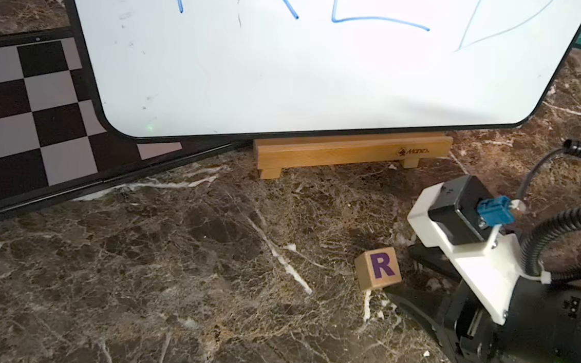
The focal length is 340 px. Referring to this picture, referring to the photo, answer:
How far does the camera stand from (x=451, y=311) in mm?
239

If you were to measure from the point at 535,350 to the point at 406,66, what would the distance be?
0.722ft

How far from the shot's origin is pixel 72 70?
0.319 m

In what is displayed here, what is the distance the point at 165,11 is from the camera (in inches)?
9.01

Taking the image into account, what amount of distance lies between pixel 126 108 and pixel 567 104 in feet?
1.874

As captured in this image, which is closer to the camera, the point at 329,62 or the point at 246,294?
the point at 329,62

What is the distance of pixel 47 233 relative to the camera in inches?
11.58

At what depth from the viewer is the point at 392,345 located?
0.298 metres

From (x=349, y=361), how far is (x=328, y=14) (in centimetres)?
25.9

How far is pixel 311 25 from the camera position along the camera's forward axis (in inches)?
9.87

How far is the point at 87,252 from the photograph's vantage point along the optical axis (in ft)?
0.960

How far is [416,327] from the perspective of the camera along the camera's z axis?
0.307 m

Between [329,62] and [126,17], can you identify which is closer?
[126,17]

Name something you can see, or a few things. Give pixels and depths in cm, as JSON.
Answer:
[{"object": "wooden stand", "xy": [351, 150], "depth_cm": 30.1}]

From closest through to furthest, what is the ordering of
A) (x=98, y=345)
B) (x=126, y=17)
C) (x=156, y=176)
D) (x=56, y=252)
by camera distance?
1. (x=126, y=17)
2. (x=98, y=345)
3. (x=56, y=252)
4. (x=156, y=176)

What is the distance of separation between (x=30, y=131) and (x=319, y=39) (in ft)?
0.756

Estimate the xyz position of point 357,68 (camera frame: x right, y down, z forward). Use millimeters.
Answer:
(56, -87, 278)

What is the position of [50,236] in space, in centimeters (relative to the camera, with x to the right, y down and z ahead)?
(-18.2, 4.0, 29.3)
